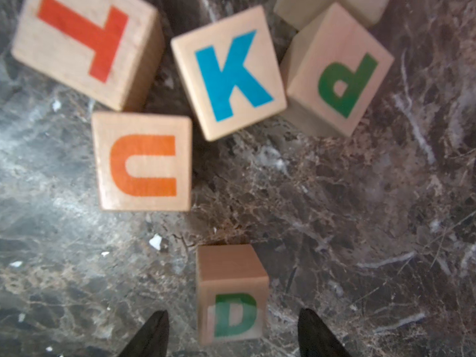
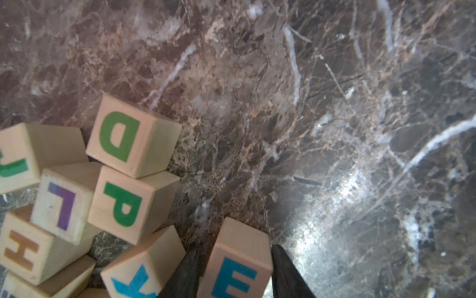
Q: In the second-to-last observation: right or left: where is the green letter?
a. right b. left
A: a
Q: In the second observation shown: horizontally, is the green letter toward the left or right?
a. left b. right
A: a
